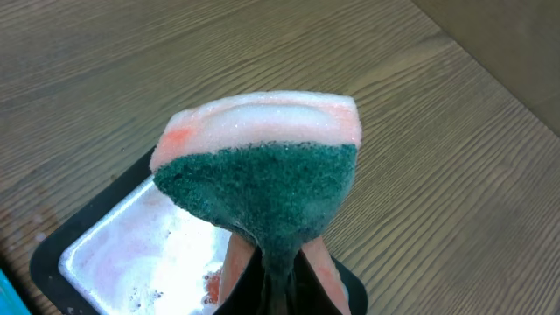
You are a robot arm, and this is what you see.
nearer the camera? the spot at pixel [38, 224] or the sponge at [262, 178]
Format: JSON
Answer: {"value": "sponge at [262, 178]"}
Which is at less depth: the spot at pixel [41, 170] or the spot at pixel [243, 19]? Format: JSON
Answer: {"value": "spot at pixel [41, 170]"}
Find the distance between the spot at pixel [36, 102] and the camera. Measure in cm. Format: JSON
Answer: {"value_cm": 33.9}
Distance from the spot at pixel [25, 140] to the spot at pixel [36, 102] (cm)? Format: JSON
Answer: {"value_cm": 5.0}
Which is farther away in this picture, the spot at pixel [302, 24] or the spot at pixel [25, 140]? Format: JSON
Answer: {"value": "spot at pixel [302, 24]"}
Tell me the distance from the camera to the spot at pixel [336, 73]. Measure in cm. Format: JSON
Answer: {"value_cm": 41.7}
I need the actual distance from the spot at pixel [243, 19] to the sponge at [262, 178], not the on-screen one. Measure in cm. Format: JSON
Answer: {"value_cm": 41.9}
